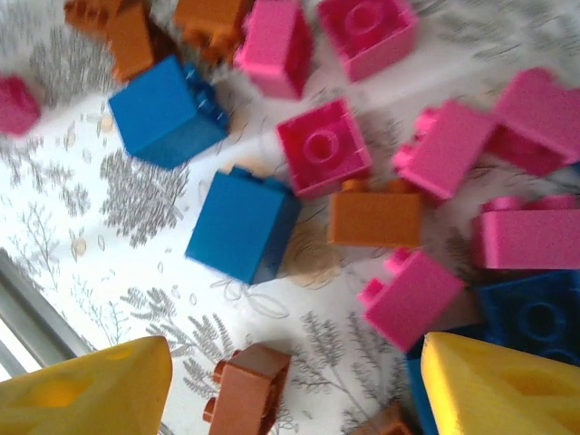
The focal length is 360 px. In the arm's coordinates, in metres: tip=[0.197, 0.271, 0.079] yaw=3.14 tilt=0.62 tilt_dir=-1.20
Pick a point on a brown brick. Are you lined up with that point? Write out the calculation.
Brown brick: pixel (245, 390)
Where the gripper would land if it went straight down: (333, 315)
Gap right in the picture ≈ -0.031 m
Gap up in the picture ≈ -0.024 m
Picture right, in the arm's axes = (cos(yaw), sin(yaw)) = (cos(3.14), sin(3.14)) = (-1.000, 0.002)
Picture up, in the arm's axes = (-sin(yaw), cos(yaw)) = (-0.002, -1.000)
Move = gap right × picture right + gap up × picture up = -0.031 × (-1.000, 0.002) + (-0.024) × (-0.002, -1.000) = (0.031, 0.024) m
Goal = tip + move = (0.197, 0.271) + (0.031, 0.024) = (0.228, 0.295) m
Length of the move = √(0.031² + 0.024²) = 0.039 m
Lined up (within 0.02 m)? 0.039 ≥ 0.02, so no
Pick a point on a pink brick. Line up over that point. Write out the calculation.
Pink brick: pixel (408, 294)
Where the gripper would land if it went straight down: (333, 315)
Gap right in the picture ≈ 0.031 m
Gap up in the picture ≈ 0.012 m
Picture right, in the arm's axes = (cos(yaw), sin(yaw)) = (cos(3.14), sin(3.14)) = (-1.000, 0.002)
Picture up, in the arm's axes = (-sin(yaw), cos(yaw)) = (-0.002, -1.000)
Move = gap right × picture right + gap up × picture up = 0.031 × (-1.000, 0.002) + 0.012 × (-0.002, -1.000) = (-0.031, -0.012) m
Goal = tip + move = (0.197, 0.271) + (-0.031, -0.012) = (0.166, 0.259) m
Length of the move = √((-0.031)² + (-0.012)²) = 0.033 m
Lined up already (within 0.02 m)? 0.033 ≥ 0.02, so no
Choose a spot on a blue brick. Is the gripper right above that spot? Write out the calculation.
Blue brick: pixel (535, 317)
Where the gripper would land if it went straight down: (333, 315)
Gap right in the picture ≈ 0.073 m
Gap up in the picture ≈ 0.003 m
Picture right, in the arm's axes = (cos(yaw), sin(yaw)) = (cos(3.14), sin(3.14)) = (-1.000, 0.002)
Picture up, in the arm's axes = (-sin(yaw), cos(yaw)) = (-0.002, -1.000)
Move = gap right × picture right + gap up × picture up = 0.073 × (-1.000, 0.002) + 0.003 × (-0.002, -1.000) = (-0.073, -0.003) m
Goal = tip + move = (0.197, 0.271) + (-0.073, -0.003) = (0.124, 0.268) m
Length of the move = √((-0.073)² + (-0.003)²) = 0.073 m
Lined up (within 0.02 m)? 0.073 ≥ 0.02, so no
